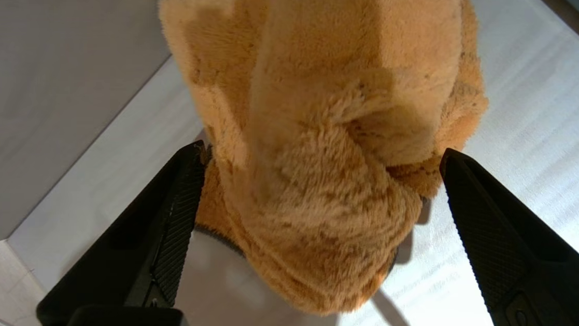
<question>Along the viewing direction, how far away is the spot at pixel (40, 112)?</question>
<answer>15.8 cm</answer>
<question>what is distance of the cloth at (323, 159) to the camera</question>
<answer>9.4 cm</answer>
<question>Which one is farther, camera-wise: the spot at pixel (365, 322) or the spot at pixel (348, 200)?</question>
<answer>the spot at pixel (365, 322)</answer>
